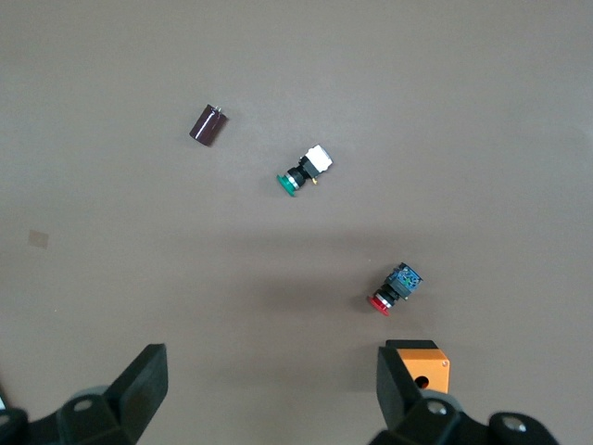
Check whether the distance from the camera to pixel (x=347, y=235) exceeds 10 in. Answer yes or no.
yes
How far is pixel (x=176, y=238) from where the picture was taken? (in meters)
around 0.545 m
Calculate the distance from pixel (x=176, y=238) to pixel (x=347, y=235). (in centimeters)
around 26.0 cm
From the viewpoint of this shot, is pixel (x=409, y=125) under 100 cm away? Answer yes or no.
yes
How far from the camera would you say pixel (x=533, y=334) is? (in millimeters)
around 563 mm
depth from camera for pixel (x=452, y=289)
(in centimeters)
around 55.4 cm
